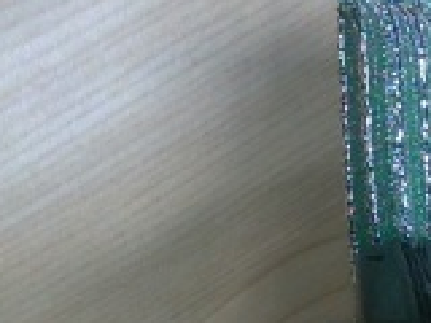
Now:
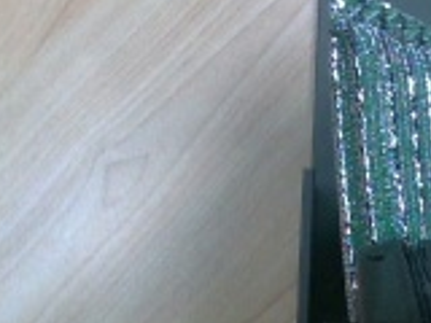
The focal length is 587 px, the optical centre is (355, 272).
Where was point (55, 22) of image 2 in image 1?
out of view
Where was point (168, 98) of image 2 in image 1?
out of view
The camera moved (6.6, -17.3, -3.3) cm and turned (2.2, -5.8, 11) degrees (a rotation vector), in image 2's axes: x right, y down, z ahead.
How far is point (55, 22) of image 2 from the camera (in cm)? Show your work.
In image 1: out of view, so can't triangulate
Depth by eye ~ 18.8 cm
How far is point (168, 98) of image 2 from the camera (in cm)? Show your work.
In image 1: out of view, so can't triangulate
Depth by eye ~ 19.0 cm
